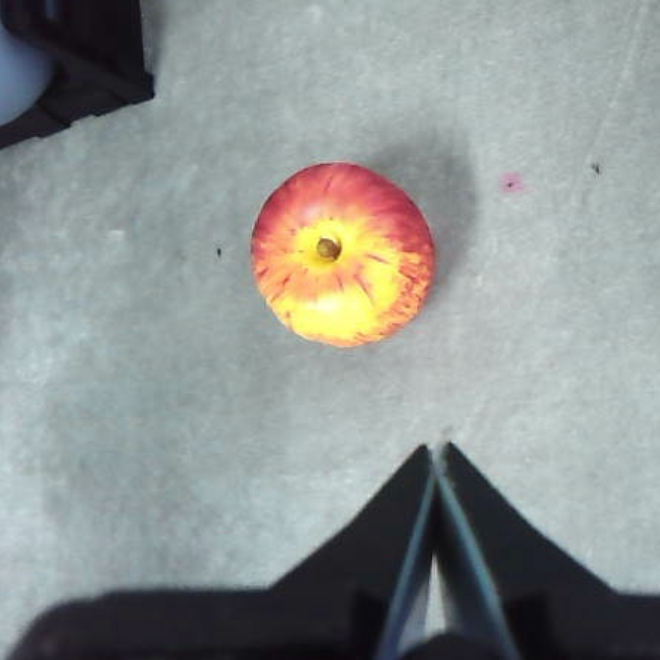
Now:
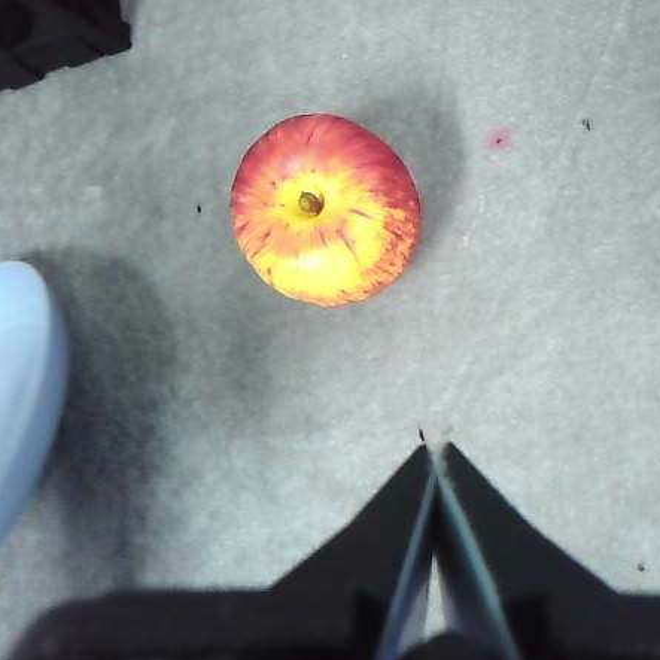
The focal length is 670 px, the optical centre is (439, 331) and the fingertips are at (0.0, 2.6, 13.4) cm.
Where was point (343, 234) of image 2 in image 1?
[360, 278]
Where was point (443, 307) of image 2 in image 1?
[457, 347]
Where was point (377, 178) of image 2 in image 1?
[392, 224]
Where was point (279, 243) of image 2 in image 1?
[298, 288]
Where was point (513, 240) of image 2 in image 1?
[525, 281]
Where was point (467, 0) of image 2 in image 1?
[478, 50]
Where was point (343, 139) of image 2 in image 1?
[359, 187]
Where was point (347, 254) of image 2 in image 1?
[364, 297]
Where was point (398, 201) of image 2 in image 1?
[413, 246]
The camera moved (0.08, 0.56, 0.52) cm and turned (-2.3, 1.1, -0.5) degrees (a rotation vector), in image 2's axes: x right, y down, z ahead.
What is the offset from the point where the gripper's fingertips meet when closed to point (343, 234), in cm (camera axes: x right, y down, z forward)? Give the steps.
Same point in image 1: (360, 278)
Lens distortion: small
Corrected for the turn = (360, 278) rotated by (2.3, -1.1, 0.5) degrees = (347, 250)
Parallax in y = 250 - 234 = 16 px
Pixels from centre = 250 - 331 = -81 px
Depth = (focal length * move down - pixels from centre * move ahead) / parallax = (670 * 0.56 - (-81) * 0.52) / 16 = (375.2 - (-42.12)) / 16 = 417.32 / 16 = 26.1 cm
Right of the camera = (x - centre x) * depth / focal length = (343 - 439) * 26.1 / 670 = -3.7 cm
Down from the camera = (y - centre y) * depth / focal length = (234 - 331) * 26.1 / 670 = -3.8 cm
From the fingertips = (right, down, depth) - fingertips = (-3.7, -3.8, 26.1) - (0.0, 2.6, 13.4) = (-3.7, -6.4, 12.7) cm
Would closing now pinch that exact spot? no
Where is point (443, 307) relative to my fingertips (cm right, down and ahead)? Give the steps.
Same point in image 1: (457, 347)
Lens distortion: small
Corrected for the turn = (457, 347) rotated by (2.3, -1.1, 0.5) degrees = (444, 320)
Parallax in y = 320 - 307 = 13 px
Pixels from centre = 320 - 331 = -11 px
Depth = (focal length * move down - pixels from centre * move ahead) / parallax = (670 * 0.56 - (-11) * 0.52) / 13 = (375.2 - (-5.72)) / 13 = 380.92 / 13 = 29.3 cm
Right of the camera = (x - centre x) * depth / focal length = (443 - 439) * 29.3 / 670 = 0.2 cm
Down from the camera = (y - centre y) * depth / focal length = (307 - 331) * 29.3 / 670 = -1.0 cm
From the fingertips = (right, down, depth) - fingertips = (0.2, -1.0, 29.3) - (0.0, 2.6, 13.4) = (0.2, -3.6, 15.9) cm
Would closing now pinch that exact spot? no
